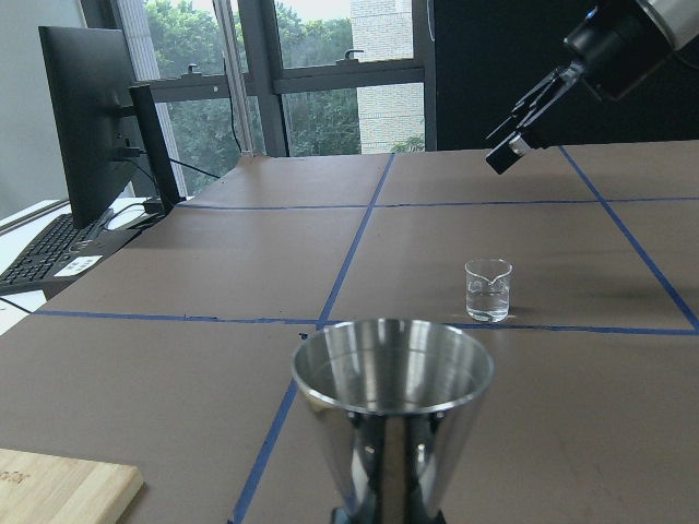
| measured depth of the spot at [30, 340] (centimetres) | 61 |
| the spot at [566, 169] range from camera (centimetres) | 105 |
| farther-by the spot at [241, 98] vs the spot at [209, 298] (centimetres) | 59 |
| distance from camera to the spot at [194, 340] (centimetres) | 58 |
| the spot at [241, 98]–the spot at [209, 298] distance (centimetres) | 75 |
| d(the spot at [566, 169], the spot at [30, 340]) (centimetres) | 98 |
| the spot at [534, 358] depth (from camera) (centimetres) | 50 |
